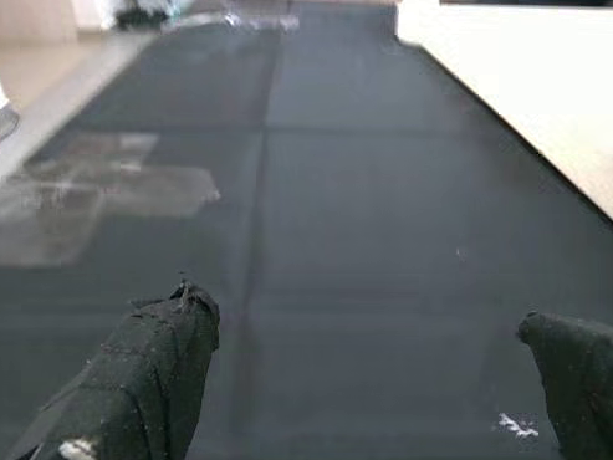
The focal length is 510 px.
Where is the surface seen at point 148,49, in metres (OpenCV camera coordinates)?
(-0.178, -0.204, 0.591)

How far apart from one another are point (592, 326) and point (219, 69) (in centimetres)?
51.5

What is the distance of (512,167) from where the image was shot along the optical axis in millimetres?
376

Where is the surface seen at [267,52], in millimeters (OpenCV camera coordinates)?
(-44, -204, 595)

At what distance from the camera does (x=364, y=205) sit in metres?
0.33

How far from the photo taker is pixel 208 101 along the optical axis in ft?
1.53

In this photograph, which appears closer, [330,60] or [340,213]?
[340,213]

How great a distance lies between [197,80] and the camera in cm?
51.1

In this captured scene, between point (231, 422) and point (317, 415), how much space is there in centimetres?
3.3

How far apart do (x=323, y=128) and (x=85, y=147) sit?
0.18 meters

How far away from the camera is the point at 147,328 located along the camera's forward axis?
8.0 centimetres

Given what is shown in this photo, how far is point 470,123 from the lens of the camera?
0.44m

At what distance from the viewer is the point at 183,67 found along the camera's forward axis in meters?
0.54

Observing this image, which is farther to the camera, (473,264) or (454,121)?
(454,121)

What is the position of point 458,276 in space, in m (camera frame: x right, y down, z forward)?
(0.083, 0.025, 0.268)

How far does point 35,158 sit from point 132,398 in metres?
0.35

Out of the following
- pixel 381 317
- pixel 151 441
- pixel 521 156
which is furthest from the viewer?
pixel 521 156

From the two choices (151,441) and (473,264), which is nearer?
(151,441)

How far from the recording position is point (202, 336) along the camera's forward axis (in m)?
0.09

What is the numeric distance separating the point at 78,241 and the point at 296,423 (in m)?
0.17

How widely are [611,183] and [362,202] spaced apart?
0.16 m

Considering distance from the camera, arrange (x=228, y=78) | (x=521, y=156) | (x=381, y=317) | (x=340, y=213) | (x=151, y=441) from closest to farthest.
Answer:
(x=151, y=441)
(x=381, y=317)
(x=340, y=213)
(x=521, y=156)
(x=228, y=78)

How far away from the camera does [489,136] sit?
42.2 cm
